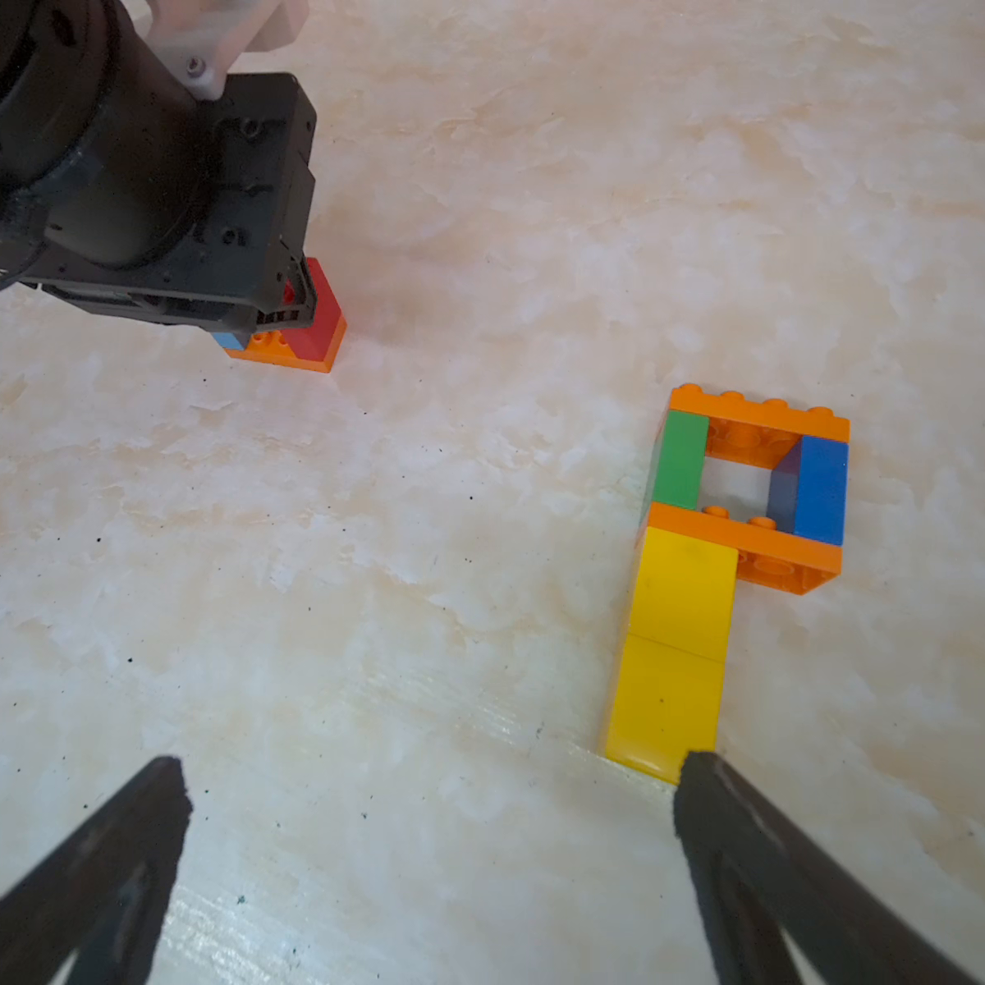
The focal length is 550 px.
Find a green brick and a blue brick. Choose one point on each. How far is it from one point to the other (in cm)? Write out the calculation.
Green brick: at (682, 439), depth ≈ 22.0 cm
Blue brick: at (808, 487), depth ≈ 20.3 cm
Gap in the image plane ≈ 4.2 cm
Depth gap = 22.0 - 20.3 = 1.7 cm
Straight-line distance = sqrt(gap in the image plane^2 + depth gap^2) = sqrt(4.2^2 + 1.7^2) = 4.5 cm
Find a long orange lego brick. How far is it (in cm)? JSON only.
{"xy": [753, 432], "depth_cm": 22.2}
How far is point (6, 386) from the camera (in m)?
0.339
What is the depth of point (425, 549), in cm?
25.3
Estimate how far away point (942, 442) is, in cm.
23.1
